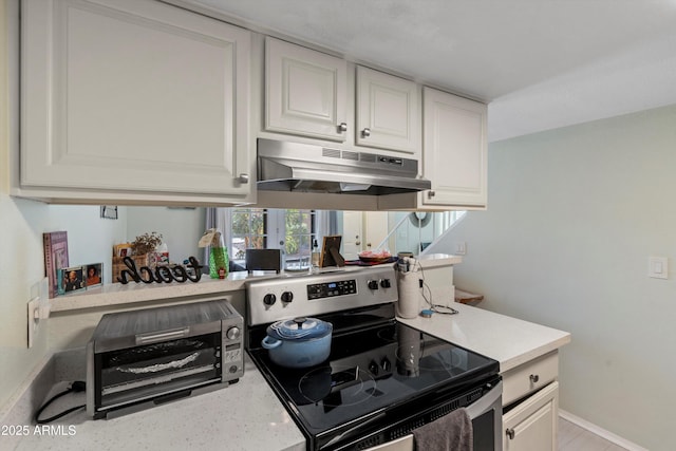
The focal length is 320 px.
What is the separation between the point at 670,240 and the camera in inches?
73.8

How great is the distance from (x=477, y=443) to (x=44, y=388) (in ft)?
4.68

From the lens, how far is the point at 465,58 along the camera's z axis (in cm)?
135

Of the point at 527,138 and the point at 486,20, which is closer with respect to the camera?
the point at 486,20

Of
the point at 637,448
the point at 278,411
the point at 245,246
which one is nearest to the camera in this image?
the point at 278,411

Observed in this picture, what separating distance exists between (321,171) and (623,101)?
6.20ft

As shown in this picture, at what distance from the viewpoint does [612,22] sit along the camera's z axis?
1.09m

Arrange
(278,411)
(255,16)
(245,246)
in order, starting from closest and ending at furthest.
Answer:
(278,411), (255,16), (245,246)

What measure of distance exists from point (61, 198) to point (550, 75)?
6.45ft

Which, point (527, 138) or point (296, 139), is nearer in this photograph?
point (296, 139)

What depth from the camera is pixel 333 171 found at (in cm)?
124

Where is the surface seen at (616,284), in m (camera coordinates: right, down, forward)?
(1.81, 0.39, 2.08)

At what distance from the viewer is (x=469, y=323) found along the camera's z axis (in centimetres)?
162

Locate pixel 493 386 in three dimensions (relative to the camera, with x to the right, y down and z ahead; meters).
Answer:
(0.56, 0.58, 1.15)

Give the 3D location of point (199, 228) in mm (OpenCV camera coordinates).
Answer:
(-2019, 46, 4645)

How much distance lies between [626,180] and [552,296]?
0.92 meters

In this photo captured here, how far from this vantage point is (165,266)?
1267 mm

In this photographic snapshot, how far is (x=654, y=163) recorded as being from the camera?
6.30 ft

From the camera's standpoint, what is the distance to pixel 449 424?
3.26ft

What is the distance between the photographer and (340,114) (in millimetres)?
1312

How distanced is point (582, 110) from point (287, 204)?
6.23 ft

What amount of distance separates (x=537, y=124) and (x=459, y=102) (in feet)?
3.18
